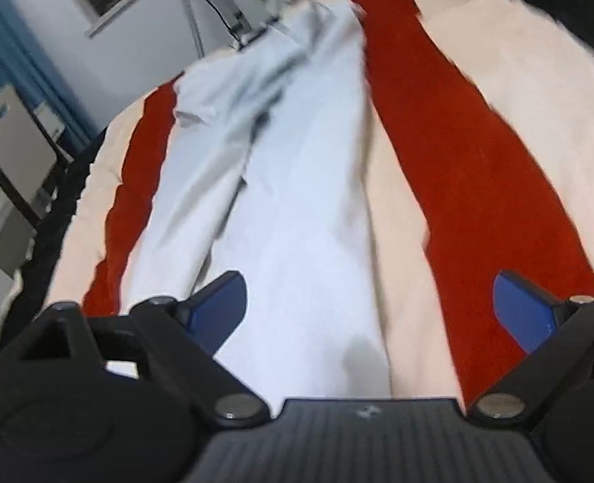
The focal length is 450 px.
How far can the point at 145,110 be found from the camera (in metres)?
0.75

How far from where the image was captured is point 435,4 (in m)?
0.48

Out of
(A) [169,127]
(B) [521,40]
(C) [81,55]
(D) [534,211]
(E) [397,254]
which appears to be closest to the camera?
(D) [534,211]

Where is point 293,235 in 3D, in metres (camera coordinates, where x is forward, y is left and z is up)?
(0.305, 0.003, 0.004)

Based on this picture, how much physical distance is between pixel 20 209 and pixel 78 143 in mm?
743

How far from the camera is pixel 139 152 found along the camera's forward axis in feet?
2.16

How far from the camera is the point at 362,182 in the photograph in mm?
334

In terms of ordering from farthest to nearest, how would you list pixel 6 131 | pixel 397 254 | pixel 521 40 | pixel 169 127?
pixel 6 131, pixel 169 127, pixel 521 40, pixel 397 254

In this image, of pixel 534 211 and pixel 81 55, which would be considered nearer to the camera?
pixel 534 211

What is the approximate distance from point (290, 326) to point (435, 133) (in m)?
0.19

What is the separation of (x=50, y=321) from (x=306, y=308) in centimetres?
19.0

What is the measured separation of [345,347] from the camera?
0.777 feet

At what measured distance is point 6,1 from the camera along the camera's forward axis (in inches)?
60.85

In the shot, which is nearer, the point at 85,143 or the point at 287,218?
the point at 287,218

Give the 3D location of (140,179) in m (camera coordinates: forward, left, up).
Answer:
(0.602, 0.222, 0.081)

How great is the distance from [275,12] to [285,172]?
1.10 meters

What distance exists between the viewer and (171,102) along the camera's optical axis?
713 millimetres

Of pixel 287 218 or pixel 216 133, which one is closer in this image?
pixel 287 218

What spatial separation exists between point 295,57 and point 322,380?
39.0 centimetres

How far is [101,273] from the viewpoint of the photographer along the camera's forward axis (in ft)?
1.64

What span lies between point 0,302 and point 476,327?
4.882ft

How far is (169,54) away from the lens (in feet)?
5.93

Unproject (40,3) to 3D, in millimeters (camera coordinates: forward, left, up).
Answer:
(1618, 1253, 1010)
